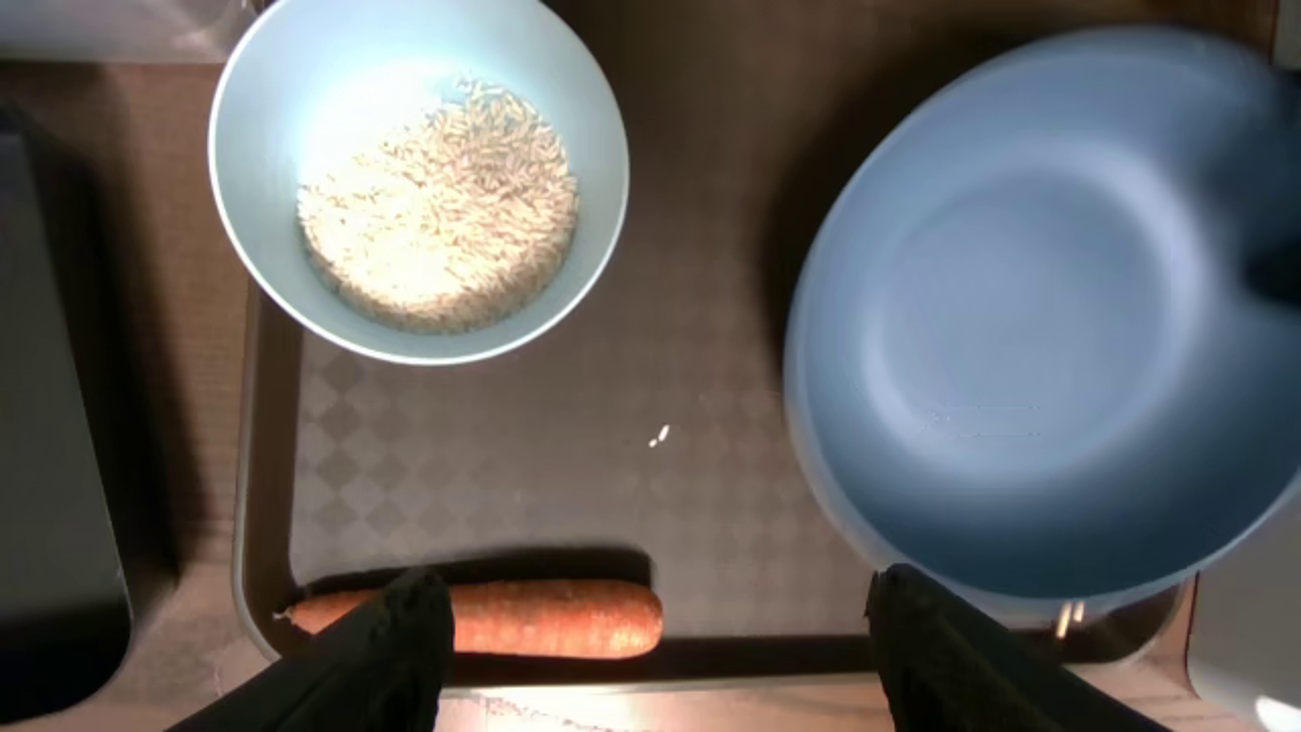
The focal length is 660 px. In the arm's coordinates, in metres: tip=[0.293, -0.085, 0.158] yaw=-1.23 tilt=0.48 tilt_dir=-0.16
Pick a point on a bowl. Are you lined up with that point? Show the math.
Bowl: pixel (336, 64)
Going straight down, the gripper lands at: (549, 439)
Gap right in the image ≈ -0.071 m
Gap up in the image ≈ 0.126 m
Image right, in the arm's axes = (cos(yaw), sin(yaw)) = (cos(-1.23), sin(-1.23)) = (0.334, -0.942)
Image up, in the arm's axes = (-sin(yaw), cos(yaw)) = (0.942, 0.334)
Move = gap right × image right + gap up × image up = -0.071 × (0.334, -0.942) + 0.126 × (0.942, 0.334) = (0.095, 0.109) m
Target = tip + move = (0.293, -0.085) + (0.095, 0.109) = (0.388, 0.024) m
Distance to move = √(0.095² + 0.109²) = 0.145 m
Lined up (within 0.02 m)? 0.145 ≥ 0.02, so no
